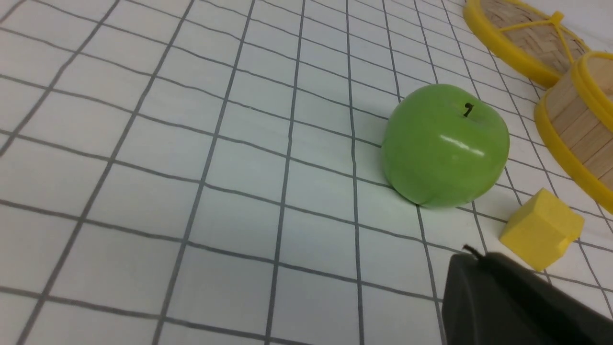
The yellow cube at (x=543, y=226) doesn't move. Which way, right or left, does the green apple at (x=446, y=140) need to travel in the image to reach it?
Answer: right
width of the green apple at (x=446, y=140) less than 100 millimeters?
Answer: yes
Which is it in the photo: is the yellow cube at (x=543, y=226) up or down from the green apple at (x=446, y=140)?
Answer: down
